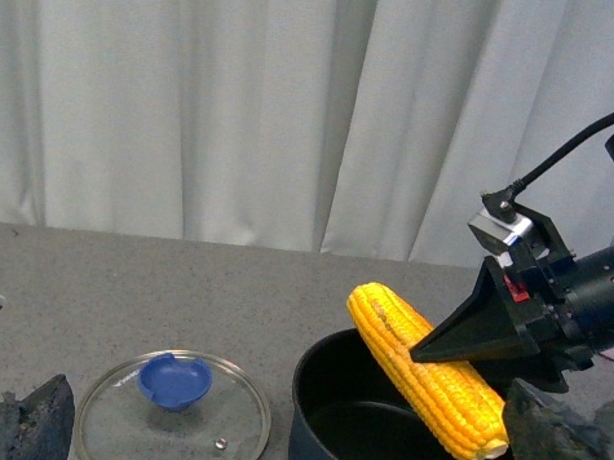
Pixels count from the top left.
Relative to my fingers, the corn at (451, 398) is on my right.
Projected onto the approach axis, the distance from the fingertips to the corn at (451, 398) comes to 14.3 centimetres.
